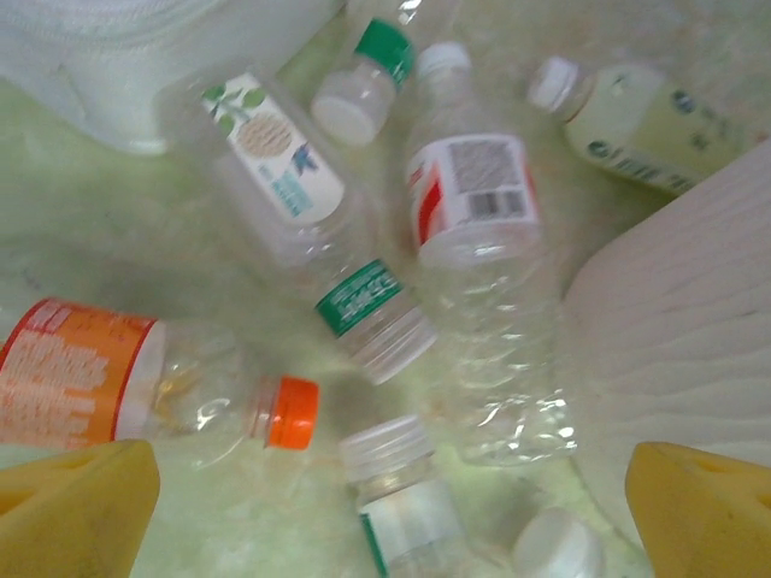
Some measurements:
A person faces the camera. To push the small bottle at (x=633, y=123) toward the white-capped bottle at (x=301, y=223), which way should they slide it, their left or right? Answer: right
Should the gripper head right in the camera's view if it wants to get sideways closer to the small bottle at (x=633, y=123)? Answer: yes
